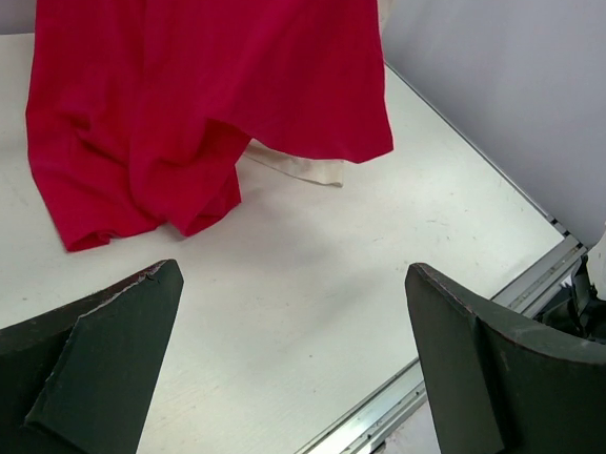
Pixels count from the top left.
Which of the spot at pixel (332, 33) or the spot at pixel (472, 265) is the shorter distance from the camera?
the spot at pixel (332, 33)
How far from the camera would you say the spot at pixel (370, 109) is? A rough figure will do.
about 41 cm
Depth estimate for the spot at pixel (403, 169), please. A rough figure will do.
about 70 cm
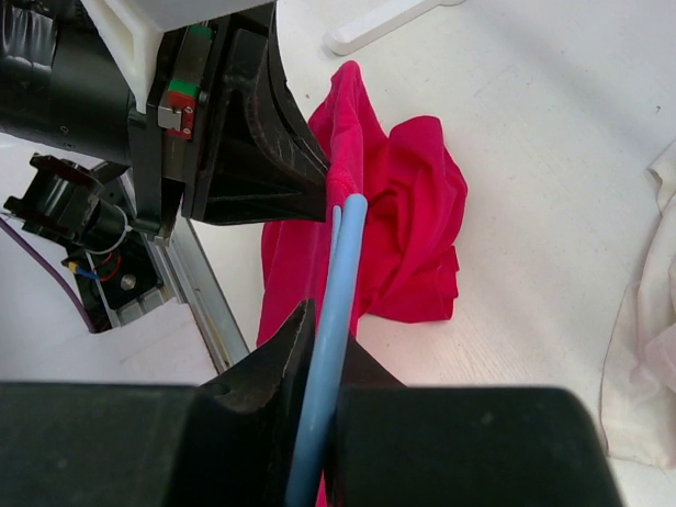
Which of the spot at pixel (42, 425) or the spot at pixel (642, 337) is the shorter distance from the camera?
the spot at pixel (42, 425)
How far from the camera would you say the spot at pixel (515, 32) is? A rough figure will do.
about 54 cm
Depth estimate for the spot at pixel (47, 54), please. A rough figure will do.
about 14 cm
